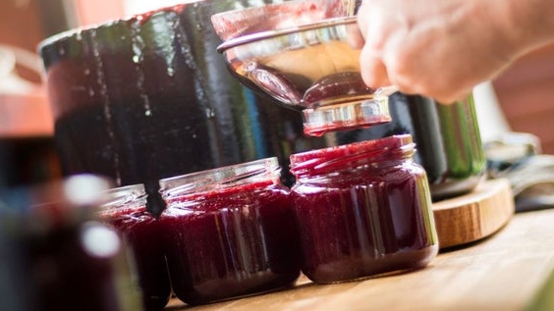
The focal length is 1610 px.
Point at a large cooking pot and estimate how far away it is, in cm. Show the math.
Position in the image: (196, 100)
Endpoints: (47, 84), (475, 128)
Size in pixels = √((475 − 47)² + (128 − 84)²) = 430 px
Physical size ≈ 27.6 cm
Distance = focal length × physical size ÷ size in pixels = 1610 × 27.6 ÷ 430 = 103.3 cm
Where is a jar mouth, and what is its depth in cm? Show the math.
Position in the image: (351, 155)
Endpoints: (290, 167), (415, 143)
Size in pixels = √((415 − 290)² + (167 − 143)²) = 127 px
Physical size ≈ 7.2 cm
Distance = focal length × physical size ÷ size in pixels = 1610 × 7.2 ÷ 127 = 91.3 cm
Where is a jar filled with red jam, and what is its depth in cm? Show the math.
Position in the image: (362, 211)
Endpoints: (290, 160), (431, 258)
Size in pixels = √((431 − 290)² + (258 − 160)²) = 172 px
Physical size ≈ 9.8 cm
Distance = focal length × physical size ÷ size in pixels = 1610 × 9.8 ÷ 172 = 91.7 cm
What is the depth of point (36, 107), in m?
1.325
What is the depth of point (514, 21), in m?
0.810
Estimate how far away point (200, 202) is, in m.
0.928
